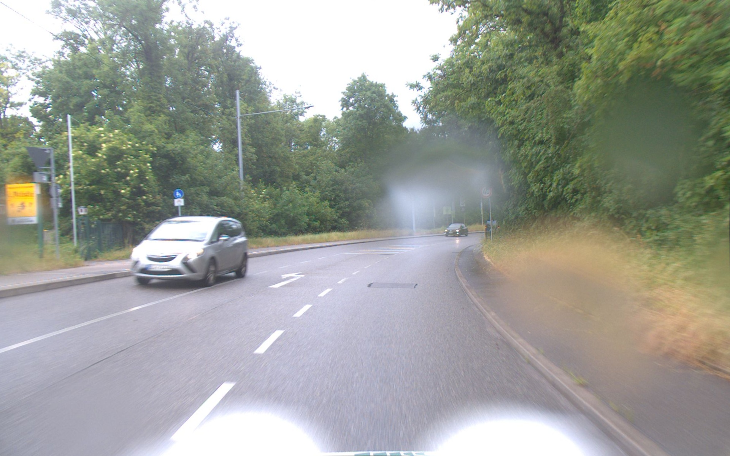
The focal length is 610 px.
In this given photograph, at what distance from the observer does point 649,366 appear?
606 centimetres

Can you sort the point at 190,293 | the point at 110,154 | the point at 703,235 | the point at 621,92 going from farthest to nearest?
the point at 110,154 > the point at 190,293 > the point at 621,92 > the point at 703,235

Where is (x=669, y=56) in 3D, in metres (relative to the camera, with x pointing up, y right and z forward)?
(2.03, 3.80, 7.81)

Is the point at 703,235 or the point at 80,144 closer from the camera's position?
the point at 703,235

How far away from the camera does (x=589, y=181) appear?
1345 centimetres

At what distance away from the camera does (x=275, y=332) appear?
879 centimetres

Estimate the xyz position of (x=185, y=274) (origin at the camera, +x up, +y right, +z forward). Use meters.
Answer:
(-1.15, -4.42, 14.61)

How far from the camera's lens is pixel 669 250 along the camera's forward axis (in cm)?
994

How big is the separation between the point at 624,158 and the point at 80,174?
24.9 metres

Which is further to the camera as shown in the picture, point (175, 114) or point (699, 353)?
point (175, 114)

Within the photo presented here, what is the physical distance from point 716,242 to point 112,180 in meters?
26.1

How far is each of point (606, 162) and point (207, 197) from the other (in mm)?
24974

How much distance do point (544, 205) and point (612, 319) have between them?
1535 cm

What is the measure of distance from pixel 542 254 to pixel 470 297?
3.48m

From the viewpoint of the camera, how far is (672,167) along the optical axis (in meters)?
10.9

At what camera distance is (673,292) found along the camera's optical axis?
296 inches

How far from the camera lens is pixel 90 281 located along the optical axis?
48.5 feet

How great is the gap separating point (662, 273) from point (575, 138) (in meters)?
7.36

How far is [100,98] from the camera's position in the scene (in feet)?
133

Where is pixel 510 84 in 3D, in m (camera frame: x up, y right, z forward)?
(3.66, 3.85, 16.87)

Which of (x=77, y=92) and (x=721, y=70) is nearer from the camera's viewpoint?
(x=721, y=70)

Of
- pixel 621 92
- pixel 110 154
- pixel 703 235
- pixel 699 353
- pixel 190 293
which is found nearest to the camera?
pixel 699 353

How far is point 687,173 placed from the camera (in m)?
10.2
